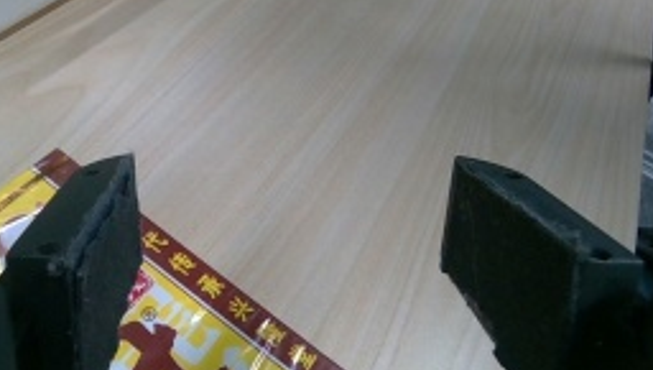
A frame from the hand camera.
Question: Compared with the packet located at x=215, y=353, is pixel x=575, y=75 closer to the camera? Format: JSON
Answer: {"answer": false}

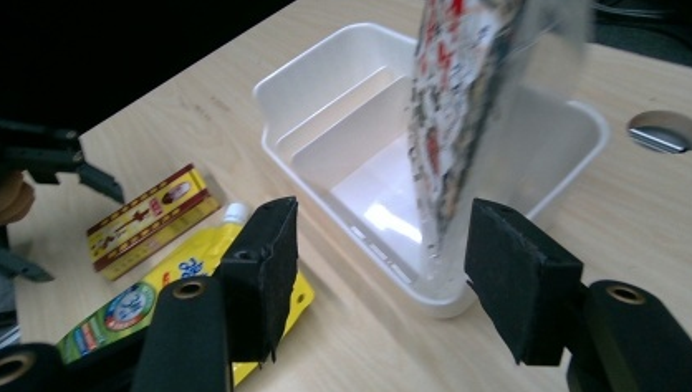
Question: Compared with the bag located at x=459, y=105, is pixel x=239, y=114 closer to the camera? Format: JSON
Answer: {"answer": false}

